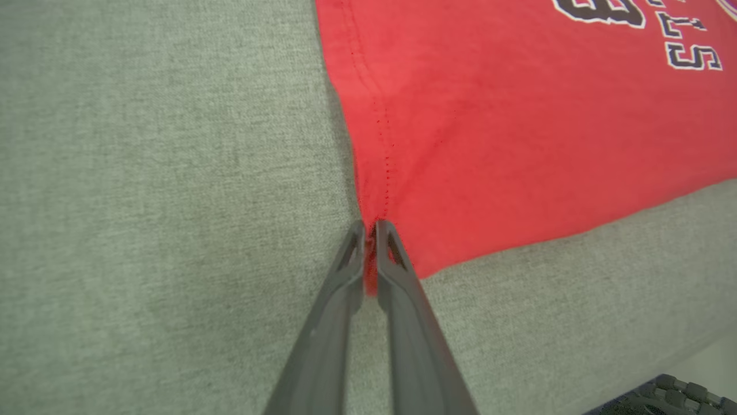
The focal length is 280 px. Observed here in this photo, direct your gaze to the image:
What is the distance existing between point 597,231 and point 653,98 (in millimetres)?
91

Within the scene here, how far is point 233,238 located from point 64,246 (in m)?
0.051

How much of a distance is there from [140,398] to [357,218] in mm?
83

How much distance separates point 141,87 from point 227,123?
35 millimetres

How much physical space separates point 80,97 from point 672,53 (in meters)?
0.301

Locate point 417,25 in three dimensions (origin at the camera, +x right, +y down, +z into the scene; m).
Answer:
(0.023, -0.079, 0.127)

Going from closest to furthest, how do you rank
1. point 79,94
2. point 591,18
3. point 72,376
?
point 72,376 → point 79,94 → point 591,18

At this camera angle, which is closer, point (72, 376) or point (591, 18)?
point (72, 376)

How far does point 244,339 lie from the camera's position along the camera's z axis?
8.6 cm

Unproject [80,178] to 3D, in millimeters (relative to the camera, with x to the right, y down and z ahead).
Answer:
(-94, -7, 89)

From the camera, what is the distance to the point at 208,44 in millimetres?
110

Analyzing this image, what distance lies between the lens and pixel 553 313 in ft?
0.363

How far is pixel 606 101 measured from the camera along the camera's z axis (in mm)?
138

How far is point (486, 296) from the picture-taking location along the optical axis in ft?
0.346

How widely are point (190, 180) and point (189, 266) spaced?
0.028m

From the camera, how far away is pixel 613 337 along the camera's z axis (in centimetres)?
11.4

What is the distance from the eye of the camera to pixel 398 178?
0.349ft

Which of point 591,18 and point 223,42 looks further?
point 591,18

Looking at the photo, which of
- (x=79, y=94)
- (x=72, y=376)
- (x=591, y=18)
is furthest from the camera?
(x=591, y=18)

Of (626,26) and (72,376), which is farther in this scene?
(626,26)

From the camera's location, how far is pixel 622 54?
0.491 feet

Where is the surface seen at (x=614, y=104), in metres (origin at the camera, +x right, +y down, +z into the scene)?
(0.127, -0.048, 0.139)

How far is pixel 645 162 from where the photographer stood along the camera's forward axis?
0.134 meters
